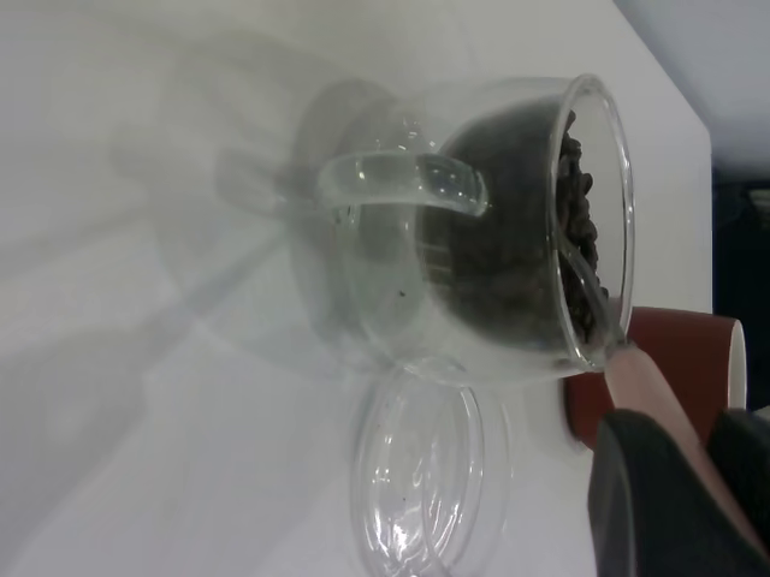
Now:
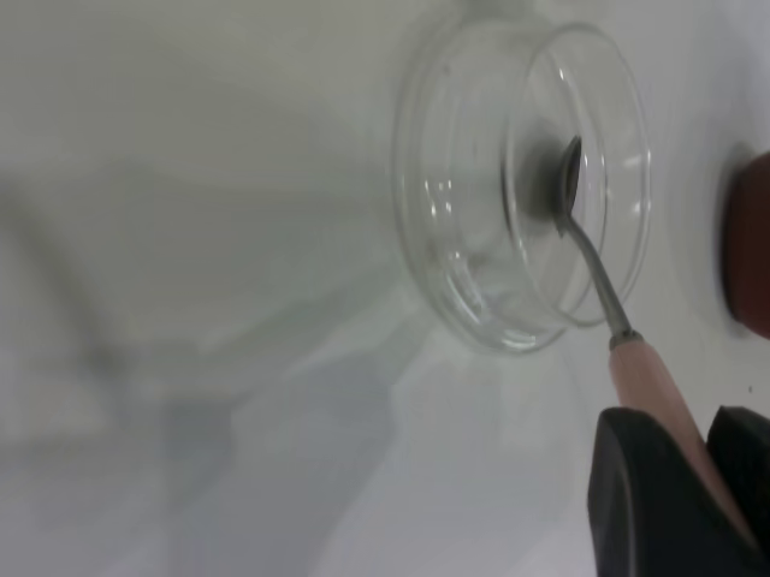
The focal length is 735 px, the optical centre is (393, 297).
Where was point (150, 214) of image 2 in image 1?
out of view
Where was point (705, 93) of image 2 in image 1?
hidden
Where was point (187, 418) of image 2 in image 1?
out of view
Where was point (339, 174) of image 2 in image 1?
[318, 536]
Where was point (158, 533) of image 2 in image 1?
out of view
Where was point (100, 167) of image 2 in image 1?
out of view
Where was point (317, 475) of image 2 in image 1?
out of view
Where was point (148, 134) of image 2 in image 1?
out of view
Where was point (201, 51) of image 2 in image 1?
[238, 518]
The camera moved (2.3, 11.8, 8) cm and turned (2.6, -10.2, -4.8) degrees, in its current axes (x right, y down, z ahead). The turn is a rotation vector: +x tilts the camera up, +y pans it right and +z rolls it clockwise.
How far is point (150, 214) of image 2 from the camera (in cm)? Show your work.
Same point in image 1: out of view, so can't triangulate
Depth ≈ 13.0 cm
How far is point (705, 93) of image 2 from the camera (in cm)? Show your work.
Same point in image 1: hidden, so can't triangulate
Depth ≈ 32.1 cm
